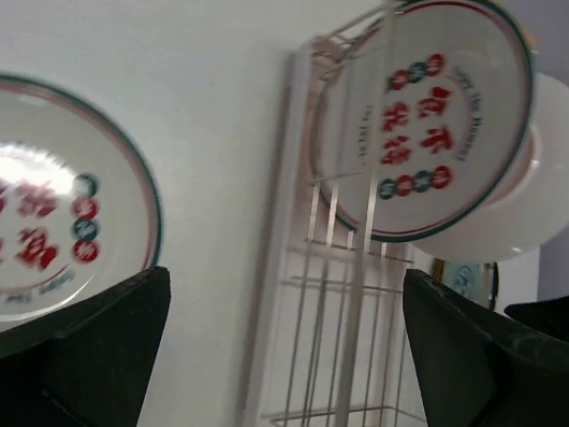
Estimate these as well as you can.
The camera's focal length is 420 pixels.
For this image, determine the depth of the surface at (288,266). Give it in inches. 16.8 inches
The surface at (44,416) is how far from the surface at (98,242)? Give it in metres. 0.269 metres
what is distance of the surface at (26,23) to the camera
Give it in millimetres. 312 millimetres
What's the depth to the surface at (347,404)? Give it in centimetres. 28.9 centimetres
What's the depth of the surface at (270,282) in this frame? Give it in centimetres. 39.3 centimetres
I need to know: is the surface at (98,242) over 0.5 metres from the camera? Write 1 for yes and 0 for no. 0
